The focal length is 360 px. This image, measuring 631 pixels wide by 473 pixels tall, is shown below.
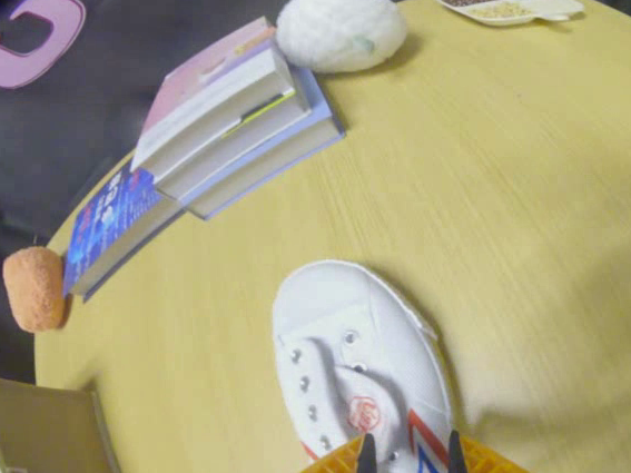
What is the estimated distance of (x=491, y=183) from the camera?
242mm

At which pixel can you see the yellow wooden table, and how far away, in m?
[585,224], 0.191 m

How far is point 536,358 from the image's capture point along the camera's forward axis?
0.561 ft

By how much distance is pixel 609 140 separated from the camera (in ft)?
0.685

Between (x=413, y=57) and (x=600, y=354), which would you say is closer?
(x=600, y=354)

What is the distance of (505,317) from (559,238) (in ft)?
0.234

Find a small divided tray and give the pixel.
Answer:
[512,1]

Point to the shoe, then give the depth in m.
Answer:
(362, 378), 0.177 m

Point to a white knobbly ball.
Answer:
(339, 26)

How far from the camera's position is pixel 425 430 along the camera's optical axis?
0.149 m

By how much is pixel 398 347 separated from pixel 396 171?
0.564 feet

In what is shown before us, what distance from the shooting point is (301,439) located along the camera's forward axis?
0.183m

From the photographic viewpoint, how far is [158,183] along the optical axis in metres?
0.365

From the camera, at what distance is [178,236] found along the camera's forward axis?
410mm

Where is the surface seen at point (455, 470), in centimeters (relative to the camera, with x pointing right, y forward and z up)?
(4.3, 9.2, -9.0)

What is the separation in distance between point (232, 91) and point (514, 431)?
15.00 inches

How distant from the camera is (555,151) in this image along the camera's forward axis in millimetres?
227

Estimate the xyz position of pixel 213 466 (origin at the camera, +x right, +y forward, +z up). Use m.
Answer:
(-0.109, 0.255, -0.220)

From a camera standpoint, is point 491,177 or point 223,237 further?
point 223,237

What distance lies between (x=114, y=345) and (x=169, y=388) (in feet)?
0.472

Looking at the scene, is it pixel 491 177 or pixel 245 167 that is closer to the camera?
pixel 491 177
